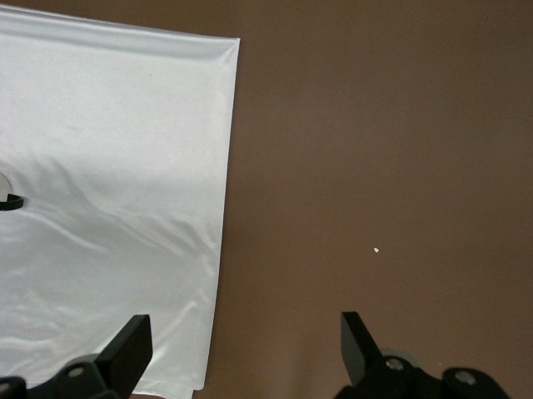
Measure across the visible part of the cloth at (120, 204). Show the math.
True span ≈ 36.7 cm
Edges: (22, 196), (222, 214)
Apparent span = √((222 - 22)² + (214 - 196)²) = 201 px
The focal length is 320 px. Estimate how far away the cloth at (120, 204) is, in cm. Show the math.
Distance = focal length × true span / apparent span = 320 × 36.7 / 201 = 58.4 cm
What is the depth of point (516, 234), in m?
0.642
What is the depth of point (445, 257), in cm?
64.2
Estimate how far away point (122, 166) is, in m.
0.588
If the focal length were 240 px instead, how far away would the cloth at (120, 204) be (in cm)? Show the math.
Distance = focal length × true span / apparent span = 240 × 36.7 / 201 = 43.8 cm
